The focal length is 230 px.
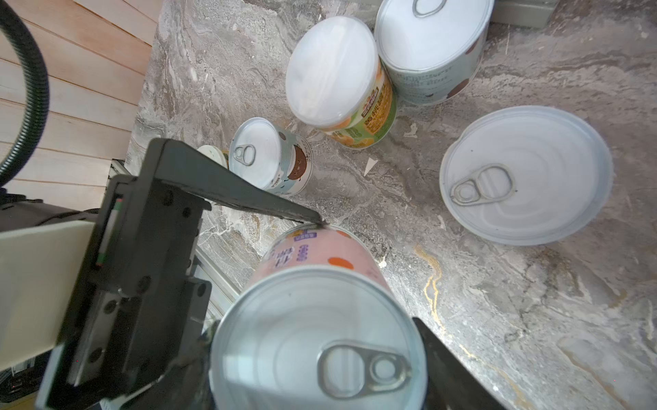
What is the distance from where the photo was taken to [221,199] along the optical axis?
0.113 m

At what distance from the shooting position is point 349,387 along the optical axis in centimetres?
7.8

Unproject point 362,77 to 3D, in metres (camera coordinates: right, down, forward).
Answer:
(0.034, -0.080, 0.158)

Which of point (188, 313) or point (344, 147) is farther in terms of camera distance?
point (344, 147)

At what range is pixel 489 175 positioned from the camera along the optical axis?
0.139 meters

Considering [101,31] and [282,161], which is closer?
[282,161]

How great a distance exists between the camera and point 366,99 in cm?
16.6

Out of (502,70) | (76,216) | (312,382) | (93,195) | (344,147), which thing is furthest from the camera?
(93,195)

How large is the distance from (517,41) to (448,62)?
8.3 cm

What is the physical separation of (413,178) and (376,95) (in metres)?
0.084

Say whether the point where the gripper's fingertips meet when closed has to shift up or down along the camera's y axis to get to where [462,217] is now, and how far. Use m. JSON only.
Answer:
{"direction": "up", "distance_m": 0.041}

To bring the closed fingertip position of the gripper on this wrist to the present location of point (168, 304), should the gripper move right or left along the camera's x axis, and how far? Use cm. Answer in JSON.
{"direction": "left", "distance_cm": 8.5}

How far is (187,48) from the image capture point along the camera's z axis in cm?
42.1

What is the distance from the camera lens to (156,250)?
0.379 ft

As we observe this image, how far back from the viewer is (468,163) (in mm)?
145

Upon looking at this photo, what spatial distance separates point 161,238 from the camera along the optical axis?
4.62 inches

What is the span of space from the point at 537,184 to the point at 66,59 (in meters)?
0.745

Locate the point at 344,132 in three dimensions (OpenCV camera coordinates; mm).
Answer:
(27, -55, 198)

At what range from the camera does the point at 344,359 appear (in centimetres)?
7.8

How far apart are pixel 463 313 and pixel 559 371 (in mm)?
62

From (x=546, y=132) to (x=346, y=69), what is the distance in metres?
0.123

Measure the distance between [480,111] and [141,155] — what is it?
59.6cm

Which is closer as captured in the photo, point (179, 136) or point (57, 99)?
point (179, 136)

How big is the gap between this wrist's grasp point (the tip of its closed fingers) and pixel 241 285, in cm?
26.0

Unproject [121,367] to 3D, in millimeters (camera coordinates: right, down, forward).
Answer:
(-95, 78, 114)

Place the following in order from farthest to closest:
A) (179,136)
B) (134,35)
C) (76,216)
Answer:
(134,35) → (179,136) → (76,216)

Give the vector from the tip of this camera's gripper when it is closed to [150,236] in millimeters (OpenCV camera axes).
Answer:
(-77, -35, 17)
